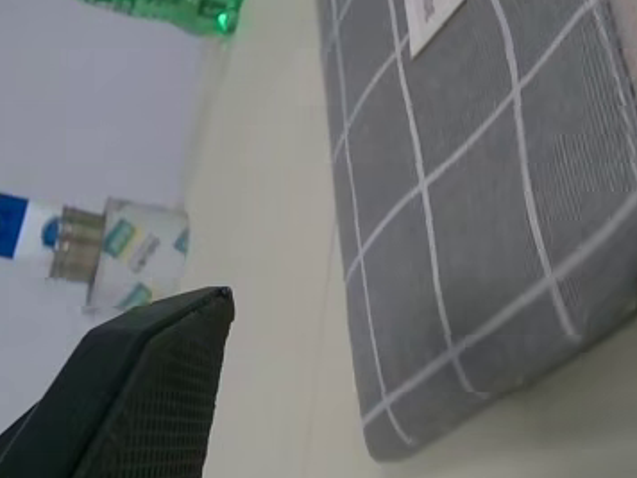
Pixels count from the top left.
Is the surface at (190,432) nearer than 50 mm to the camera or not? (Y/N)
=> N
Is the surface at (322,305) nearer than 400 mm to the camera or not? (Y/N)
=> Y
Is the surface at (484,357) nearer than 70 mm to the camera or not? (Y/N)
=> N
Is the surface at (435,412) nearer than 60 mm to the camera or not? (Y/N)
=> N
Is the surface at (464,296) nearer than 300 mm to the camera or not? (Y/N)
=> Y
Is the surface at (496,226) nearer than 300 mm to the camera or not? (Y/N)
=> Y
